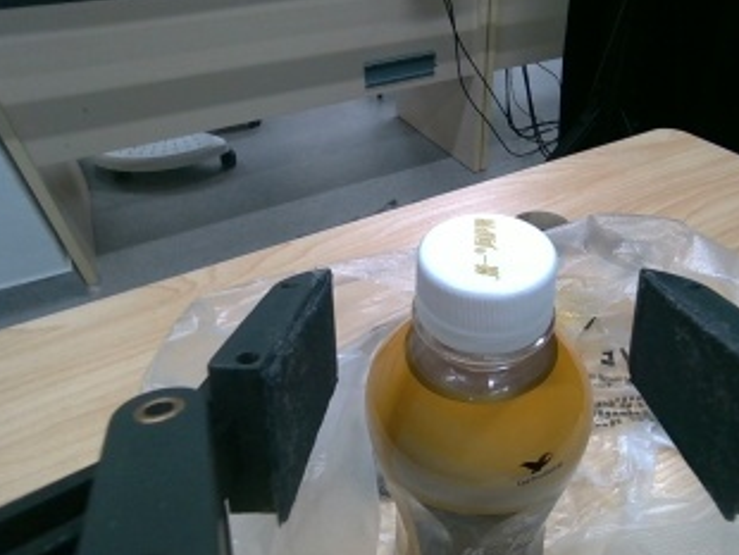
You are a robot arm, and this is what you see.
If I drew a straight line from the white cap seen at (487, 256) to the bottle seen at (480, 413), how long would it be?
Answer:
Best guess: 0.03m.
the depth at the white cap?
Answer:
Depth: 0.11m.
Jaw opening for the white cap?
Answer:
Just about 0.03m.
